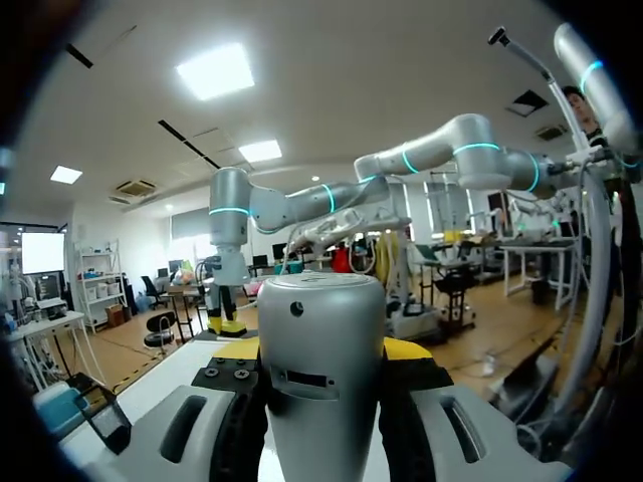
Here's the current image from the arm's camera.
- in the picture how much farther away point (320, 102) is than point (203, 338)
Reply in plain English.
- The front-to-back separation from point (203, 338) back to point (320, 102) is 1.40 m.
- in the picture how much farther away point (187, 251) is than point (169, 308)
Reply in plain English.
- The front-to-back separation from point (169, 308) back to point (187, 251) is 0.80 m.
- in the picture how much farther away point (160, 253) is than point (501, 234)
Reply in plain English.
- The front-to-back separation from point (501, 234) back to point (160, 253) is 0.87 m.
